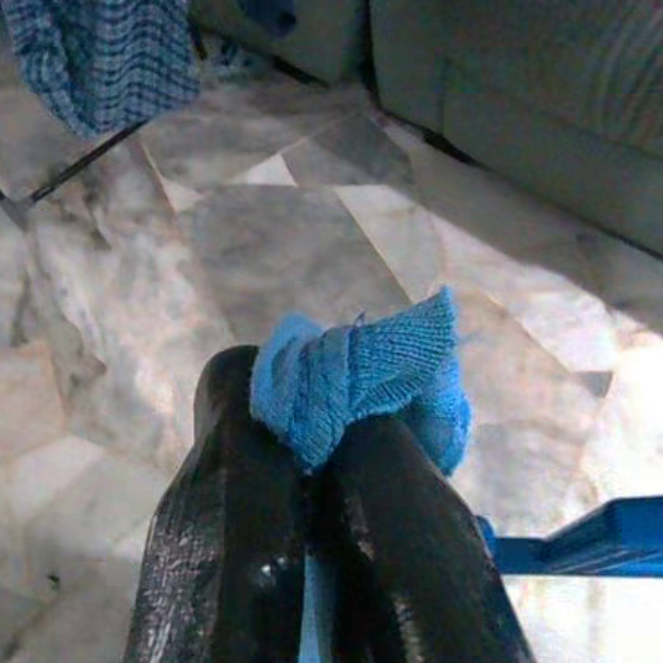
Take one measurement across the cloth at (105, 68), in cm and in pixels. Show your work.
True span ≈ 18.8 cm
Edge pixels: (21, 68), (195, 68)
Span in pixels = 195 - 21 = 174 px
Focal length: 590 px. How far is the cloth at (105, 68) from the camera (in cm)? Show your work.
Depth = focal length × true span / span in pixels = 590 × 18.8 / 174 = 63.7 cm
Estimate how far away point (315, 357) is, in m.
0.073
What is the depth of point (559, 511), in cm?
78.2
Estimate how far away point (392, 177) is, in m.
1.068
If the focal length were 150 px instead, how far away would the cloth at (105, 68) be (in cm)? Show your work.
Depth = focal length × true span / span in pixels = 150 × 18.8 / 174 = 16.2 cm
